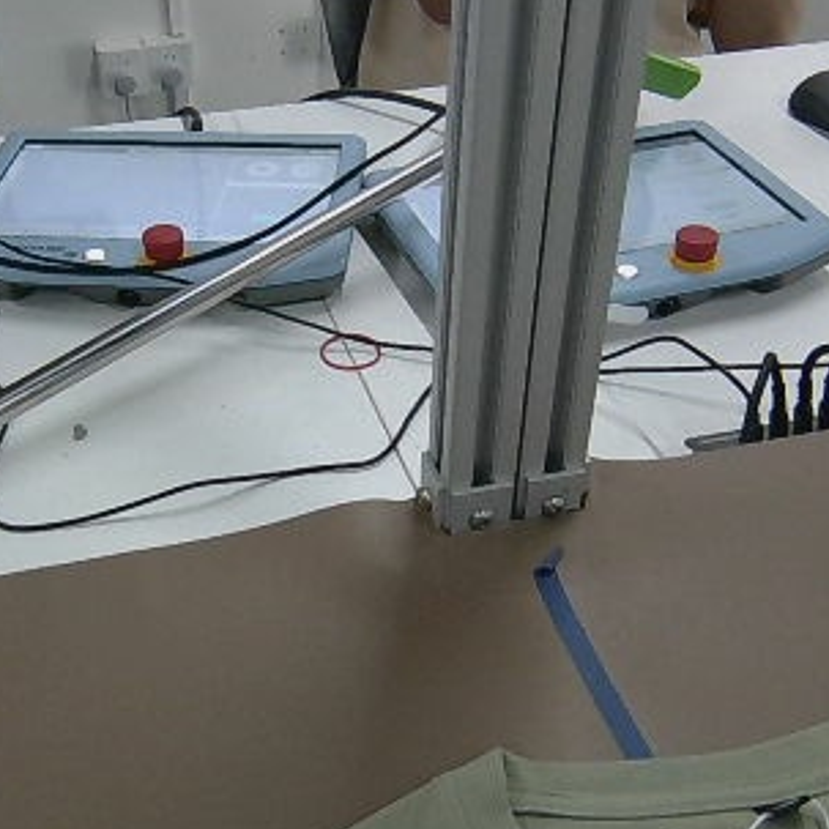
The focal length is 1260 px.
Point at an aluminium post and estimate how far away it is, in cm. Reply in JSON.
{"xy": [540, 168], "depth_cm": 43.9}
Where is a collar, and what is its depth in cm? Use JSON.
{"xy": [748, 783], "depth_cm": 43.8}
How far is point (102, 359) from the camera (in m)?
0.770
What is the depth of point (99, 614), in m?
0.509
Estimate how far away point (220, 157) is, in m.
1.019
